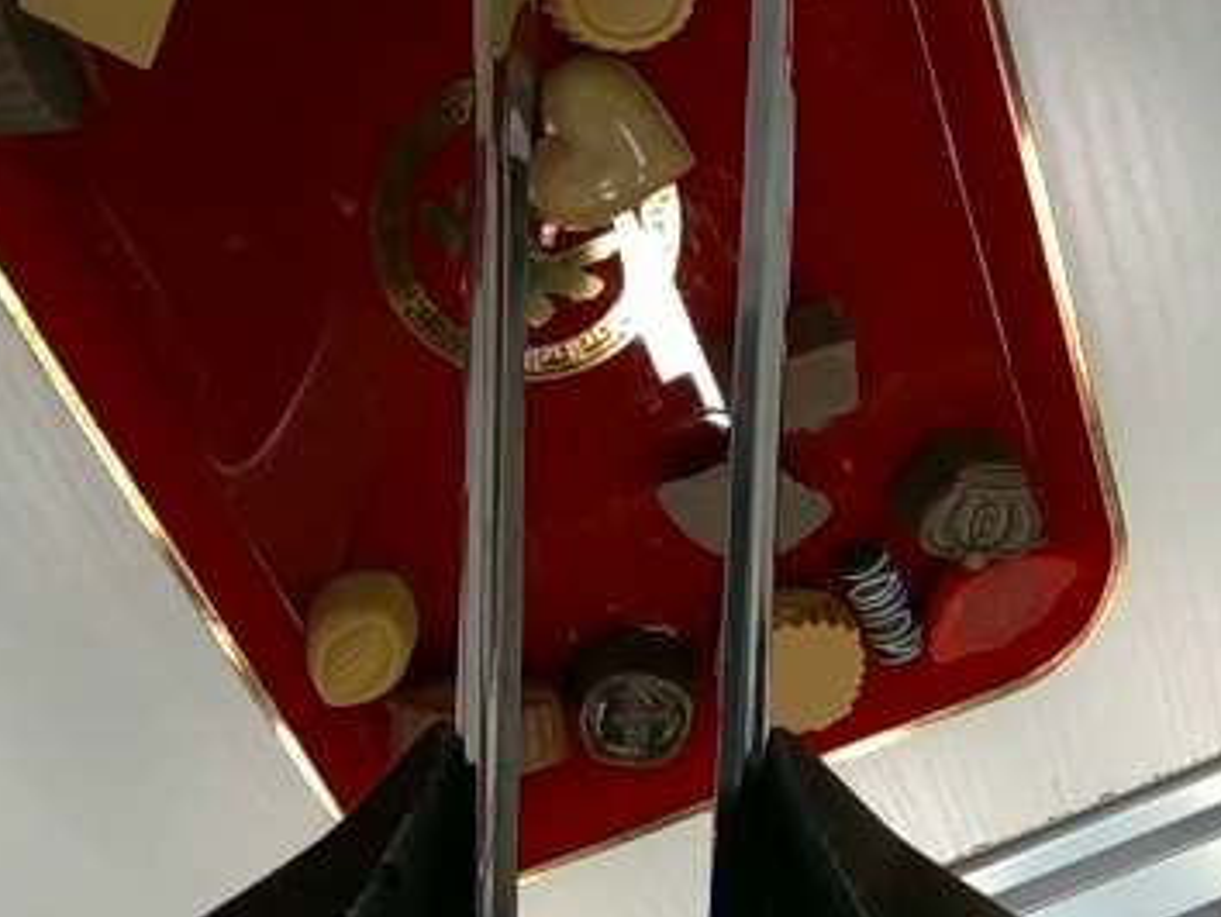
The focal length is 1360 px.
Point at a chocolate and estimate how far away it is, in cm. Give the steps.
Pixel: (629, 680)
Edges: (631, 632), (631, 767)
Size in the image = 767 − 632 = 135 px
True size ≈ 2.8 cm
Distance from the camera = focal length × true size / size in the image = 1360 × 2.8 / 135 = 28.2 cm
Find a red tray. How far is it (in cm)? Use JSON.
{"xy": [208, 256], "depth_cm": 23.7}
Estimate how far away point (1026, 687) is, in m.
0.277
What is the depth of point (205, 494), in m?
0.253
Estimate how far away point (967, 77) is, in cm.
23.1
